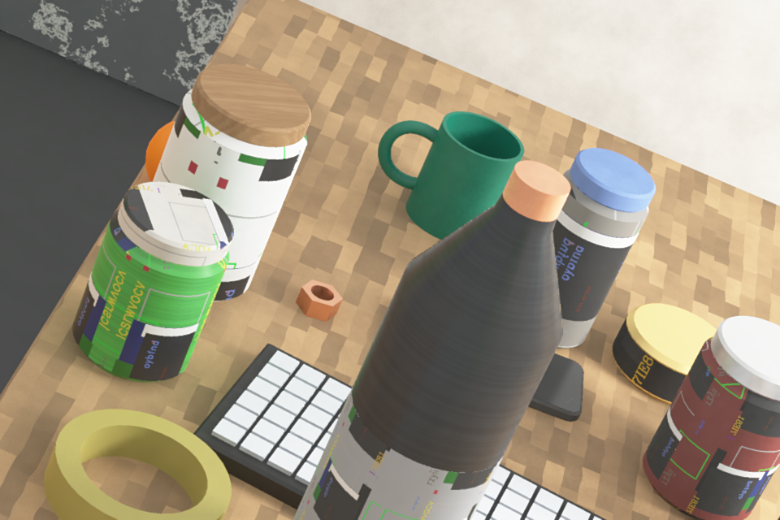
From the lens, the bottle at pixel (450, 366) is about 3.7 ft away.
From where the picture was taken, the can at pixel (659, 348) is about 5.2 ft away.
As the crow flies, the spot at (89, 147) to the can at pixel (659, 348) is 5.7 ft.
The camera's distance to the jar at pixel (153, 282) comes out to 4.4 ft.
The camera's distance to the spot at (407, 426) comes out to 3.8 ft.
